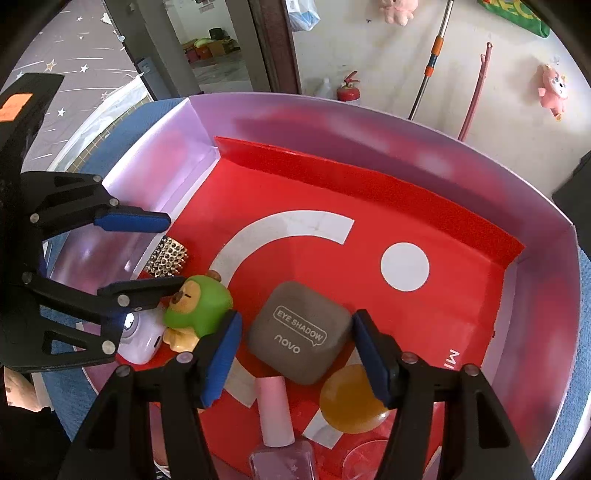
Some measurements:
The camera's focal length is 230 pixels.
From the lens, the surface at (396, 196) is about 12 cm away.
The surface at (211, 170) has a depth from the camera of 18 cm.
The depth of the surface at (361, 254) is 13 cm.
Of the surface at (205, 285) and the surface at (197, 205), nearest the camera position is the surface at (205, 285).
